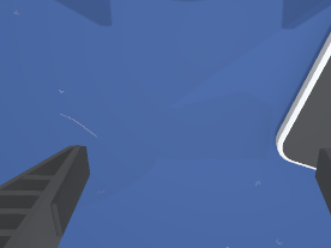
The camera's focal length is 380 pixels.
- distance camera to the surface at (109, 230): 223 mm
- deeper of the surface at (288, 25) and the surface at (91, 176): The surface at (91, 176)
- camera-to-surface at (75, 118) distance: 187 mm
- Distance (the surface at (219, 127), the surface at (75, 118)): 69 mm
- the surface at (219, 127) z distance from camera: 182 mm
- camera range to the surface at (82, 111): 185 mm
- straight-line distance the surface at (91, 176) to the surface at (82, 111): 38 mm
